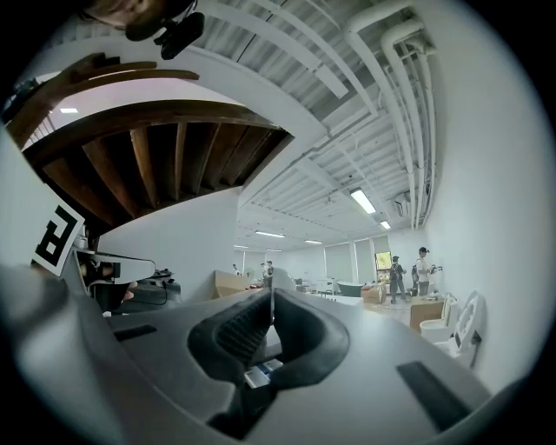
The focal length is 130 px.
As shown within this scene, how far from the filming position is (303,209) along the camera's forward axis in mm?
3175

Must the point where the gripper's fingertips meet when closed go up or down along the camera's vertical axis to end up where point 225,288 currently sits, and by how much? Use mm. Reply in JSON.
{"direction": "down", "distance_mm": 737}

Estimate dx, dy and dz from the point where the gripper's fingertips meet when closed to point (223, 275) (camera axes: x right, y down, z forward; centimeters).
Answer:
(-67.5, 62.5, 153.0)

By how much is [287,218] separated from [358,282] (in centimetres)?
364.8

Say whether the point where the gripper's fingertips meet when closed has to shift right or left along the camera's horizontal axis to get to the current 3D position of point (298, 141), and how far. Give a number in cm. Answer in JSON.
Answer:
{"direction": "right", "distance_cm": 24.3}

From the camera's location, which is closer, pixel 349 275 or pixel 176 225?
pixel 176 225

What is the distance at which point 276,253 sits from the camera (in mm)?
5848

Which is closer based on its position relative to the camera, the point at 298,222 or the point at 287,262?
the point at 298,222

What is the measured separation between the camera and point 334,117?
2.983 ft

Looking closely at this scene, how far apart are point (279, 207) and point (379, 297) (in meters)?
4.300

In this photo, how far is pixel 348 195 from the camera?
2.228 metres

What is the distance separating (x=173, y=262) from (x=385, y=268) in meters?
5.855

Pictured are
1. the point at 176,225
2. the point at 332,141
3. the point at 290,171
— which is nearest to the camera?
the point at 332,141

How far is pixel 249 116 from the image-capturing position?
2.687 feet

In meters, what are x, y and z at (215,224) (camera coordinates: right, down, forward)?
(-0.832, -0.013, 1.771)

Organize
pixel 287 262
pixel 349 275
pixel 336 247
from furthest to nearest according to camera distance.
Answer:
1. pixel 287 262
2. pixel 336 247
3. pixel 349 275

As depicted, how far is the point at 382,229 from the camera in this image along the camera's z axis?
400.2cm

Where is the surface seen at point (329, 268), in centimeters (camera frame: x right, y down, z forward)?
(220.6, 170.1, 487.0)

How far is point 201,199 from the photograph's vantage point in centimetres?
168.0

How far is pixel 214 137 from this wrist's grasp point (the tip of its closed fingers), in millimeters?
1099

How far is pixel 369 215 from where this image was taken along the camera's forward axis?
3027 millimetres

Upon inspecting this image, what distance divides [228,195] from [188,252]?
1.030 metres

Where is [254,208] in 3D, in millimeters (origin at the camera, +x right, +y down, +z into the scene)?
(-461, -394, 2920)

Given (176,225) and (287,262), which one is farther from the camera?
(287,262)

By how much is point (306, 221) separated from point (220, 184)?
2.731 m

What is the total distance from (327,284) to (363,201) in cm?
426.0

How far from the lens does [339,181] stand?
2.094 metres
